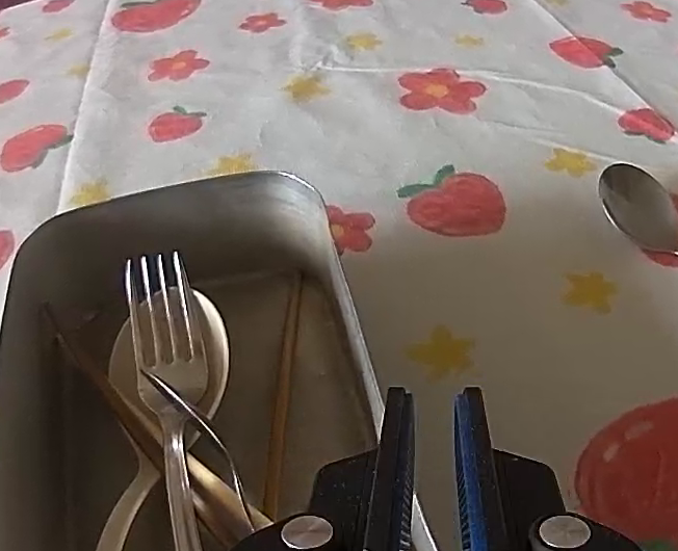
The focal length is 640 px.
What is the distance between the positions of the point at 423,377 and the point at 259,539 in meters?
0.165

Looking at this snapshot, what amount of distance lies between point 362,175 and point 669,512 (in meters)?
0.216

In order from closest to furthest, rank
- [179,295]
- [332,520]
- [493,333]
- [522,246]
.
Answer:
[332,520]
[179,295]
[493,333]
[522,246]

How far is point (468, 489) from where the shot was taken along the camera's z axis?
89mm

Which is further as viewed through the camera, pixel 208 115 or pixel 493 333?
pixel 208 115

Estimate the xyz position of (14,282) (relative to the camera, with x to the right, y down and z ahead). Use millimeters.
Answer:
(-120, 3, 213)

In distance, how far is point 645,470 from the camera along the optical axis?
202 millimetres

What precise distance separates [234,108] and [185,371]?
0.683 feet

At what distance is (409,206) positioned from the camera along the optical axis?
0.306 metres

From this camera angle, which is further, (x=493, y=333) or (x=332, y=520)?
(x=493, y=333)

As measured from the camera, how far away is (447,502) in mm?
204

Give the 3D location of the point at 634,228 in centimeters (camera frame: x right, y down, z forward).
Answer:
(13.6, -2.1, 27.2)

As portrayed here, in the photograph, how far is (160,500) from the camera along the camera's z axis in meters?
0.208

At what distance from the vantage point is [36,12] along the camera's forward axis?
1.777ft

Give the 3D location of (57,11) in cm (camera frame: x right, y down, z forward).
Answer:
(-27.7, -24.3, 53.2)

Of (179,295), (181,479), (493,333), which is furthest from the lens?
(493,333)

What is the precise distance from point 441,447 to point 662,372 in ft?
0.312

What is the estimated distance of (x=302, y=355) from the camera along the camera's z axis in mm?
250

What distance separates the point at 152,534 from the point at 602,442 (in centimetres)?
16.2

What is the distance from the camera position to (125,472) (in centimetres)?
21.8

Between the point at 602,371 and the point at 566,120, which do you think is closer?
the point at 602,371

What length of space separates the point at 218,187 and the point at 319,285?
5.9cm

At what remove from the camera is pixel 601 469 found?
0.205 metres
